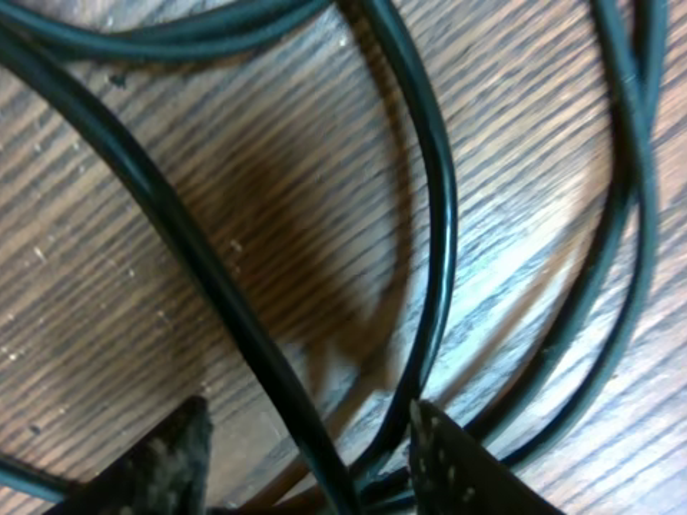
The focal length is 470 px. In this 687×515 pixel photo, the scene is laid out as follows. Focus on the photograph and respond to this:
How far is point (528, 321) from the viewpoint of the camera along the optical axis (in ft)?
0.342

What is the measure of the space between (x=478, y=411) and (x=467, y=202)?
0.167ft

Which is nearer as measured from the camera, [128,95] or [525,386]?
[128,95]

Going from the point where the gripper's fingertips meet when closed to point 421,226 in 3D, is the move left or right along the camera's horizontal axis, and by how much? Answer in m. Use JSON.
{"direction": "right", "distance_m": 0.022}

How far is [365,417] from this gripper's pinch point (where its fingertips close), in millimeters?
18

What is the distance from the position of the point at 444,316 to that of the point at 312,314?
28 millimetres

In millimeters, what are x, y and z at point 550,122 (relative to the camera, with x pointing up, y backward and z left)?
(26, -90, -39)

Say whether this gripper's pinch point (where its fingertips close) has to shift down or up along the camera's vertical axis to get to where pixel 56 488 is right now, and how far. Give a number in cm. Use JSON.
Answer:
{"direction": "down", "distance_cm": 2.1}

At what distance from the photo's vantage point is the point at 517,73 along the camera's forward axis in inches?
3.42

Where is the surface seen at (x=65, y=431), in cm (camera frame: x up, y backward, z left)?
(-4.0, -10.1, 6.3)

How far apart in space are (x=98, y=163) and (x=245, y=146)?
2.8 centimetres

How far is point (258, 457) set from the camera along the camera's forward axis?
109 mm

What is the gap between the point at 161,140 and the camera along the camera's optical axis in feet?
0.274

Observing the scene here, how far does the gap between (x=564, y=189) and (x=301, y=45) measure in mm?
58

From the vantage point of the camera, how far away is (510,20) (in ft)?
0.275

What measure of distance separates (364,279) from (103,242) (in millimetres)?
53

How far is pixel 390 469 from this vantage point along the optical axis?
0.114m

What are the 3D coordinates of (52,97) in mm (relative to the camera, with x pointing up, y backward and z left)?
(28, -78, 51)

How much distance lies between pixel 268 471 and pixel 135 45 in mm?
96

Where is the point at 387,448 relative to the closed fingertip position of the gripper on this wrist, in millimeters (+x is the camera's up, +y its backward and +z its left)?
(-11, -16, -17)

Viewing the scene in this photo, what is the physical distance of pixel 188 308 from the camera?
3.73 inches

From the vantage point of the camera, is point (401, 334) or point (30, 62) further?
point (401, 334)

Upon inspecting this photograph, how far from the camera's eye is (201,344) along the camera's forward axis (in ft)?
0.321

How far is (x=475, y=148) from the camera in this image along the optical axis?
0.297 feet
